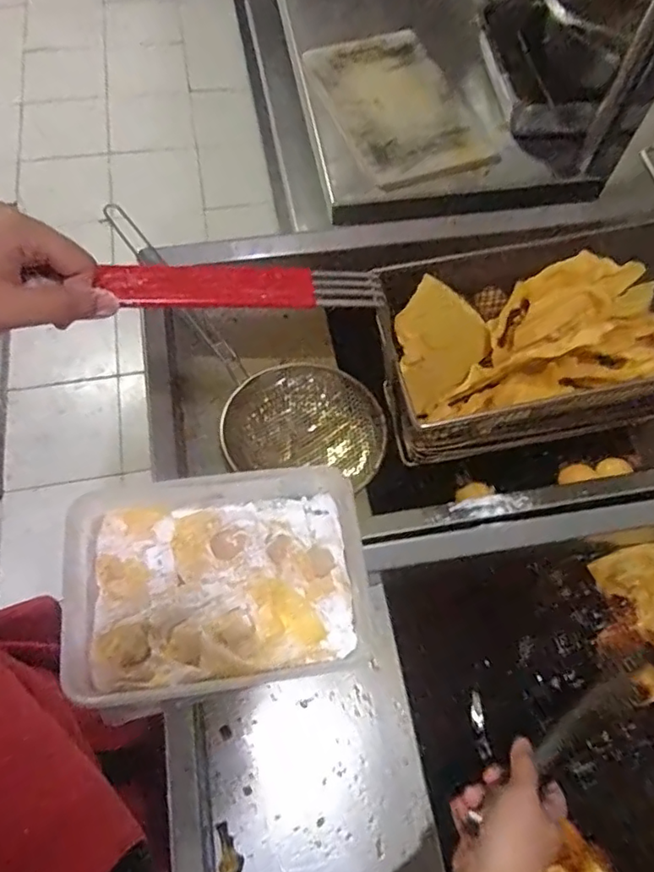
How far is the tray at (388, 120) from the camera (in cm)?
84.1
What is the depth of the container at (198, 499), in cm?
48.3
